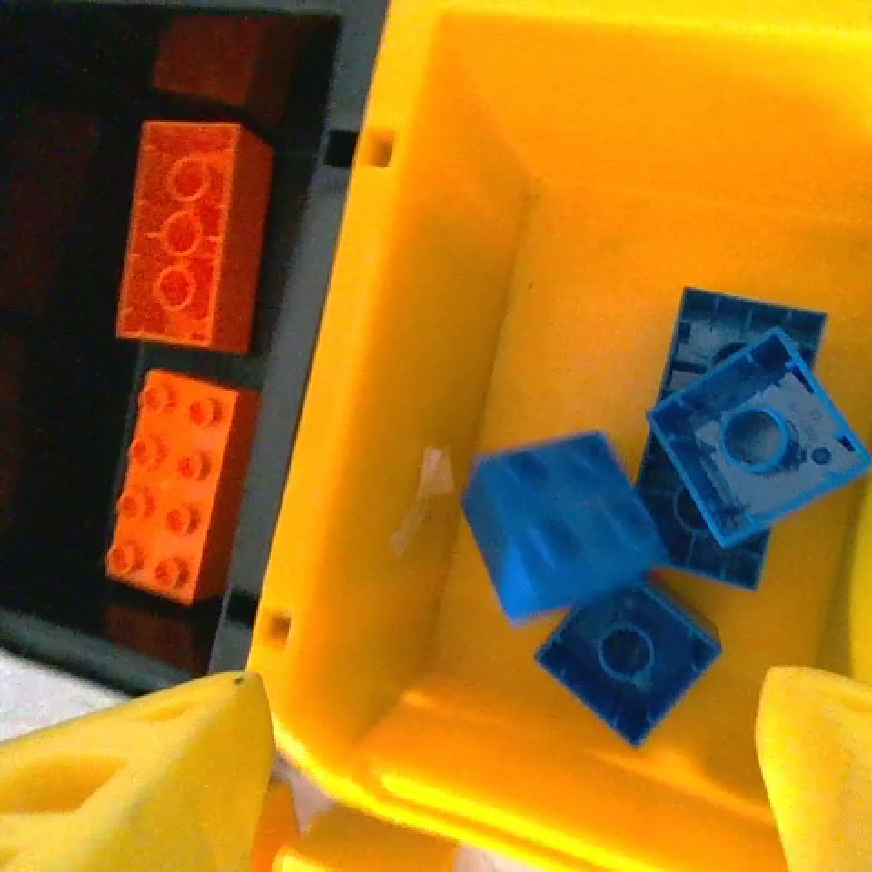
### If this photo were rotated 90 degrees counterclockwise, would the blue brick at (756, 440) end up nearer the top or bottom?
top

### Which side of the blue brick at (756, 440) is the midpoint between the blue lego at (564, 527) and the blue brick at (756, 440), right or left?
left

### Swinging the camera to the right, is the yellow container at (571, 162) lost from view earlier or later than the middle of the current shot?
later

